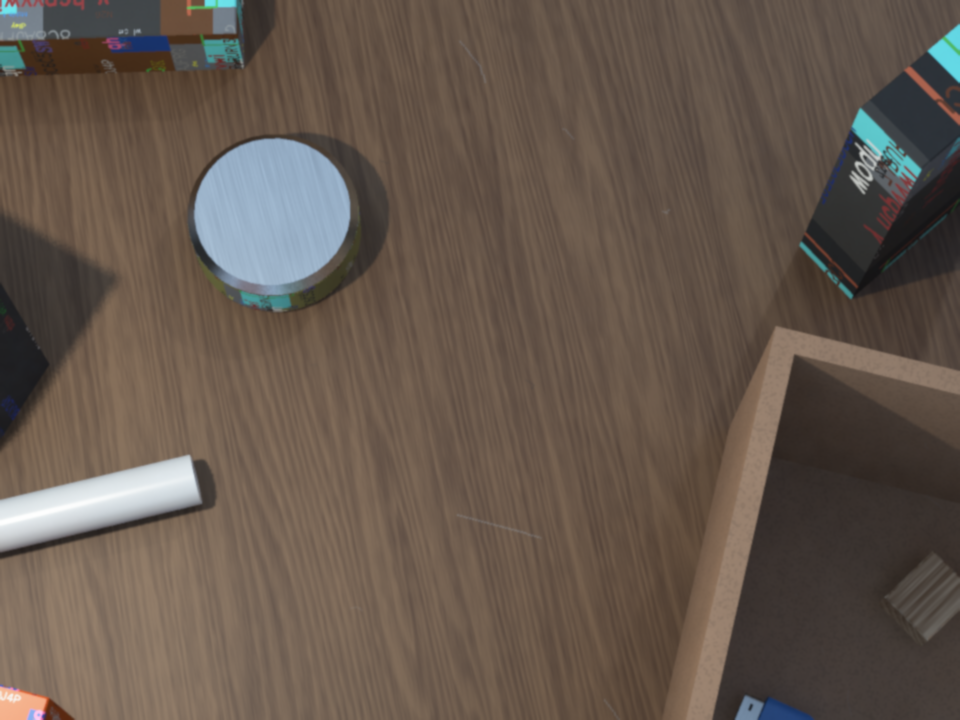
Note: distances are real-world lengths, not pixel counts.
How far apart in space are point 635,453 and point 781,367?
0.580ft

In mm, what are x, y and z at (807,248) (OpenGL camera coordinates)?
(166, 56, -1157)

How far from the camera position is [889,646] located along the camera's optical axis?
1.104m

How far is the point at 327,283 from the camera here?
3.720 ft

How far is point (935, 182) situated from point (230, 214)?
13.46 inches

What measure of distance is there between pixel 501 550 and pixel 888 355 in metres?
0.239

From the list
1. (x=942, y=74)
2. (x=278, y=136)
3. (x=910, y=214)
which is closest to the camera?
(x=942, y=74)

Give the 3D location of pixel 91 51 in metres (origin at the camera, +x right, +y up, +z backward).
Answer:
(-0.197, 0.156, -1.159)

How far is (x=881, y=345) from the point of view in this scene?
3.772 ft

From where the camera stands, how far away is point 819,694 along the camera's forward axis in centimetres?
109.7

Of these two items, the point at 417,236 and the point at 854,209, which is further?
the point at 417,236

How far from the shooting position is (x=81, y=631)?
3.623 feet

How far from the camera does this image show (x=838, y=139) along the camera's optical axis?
1.181 metres

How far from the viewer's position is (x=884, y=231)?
1.061m

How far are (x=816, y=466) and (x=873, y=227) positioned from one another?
12.9 cm

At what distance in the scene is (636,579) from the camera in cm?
111.5

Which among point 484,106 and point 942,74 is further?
point 484,106

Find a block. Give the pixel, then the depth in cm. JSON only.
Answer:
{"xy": [925, 598], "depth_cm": 109.2}
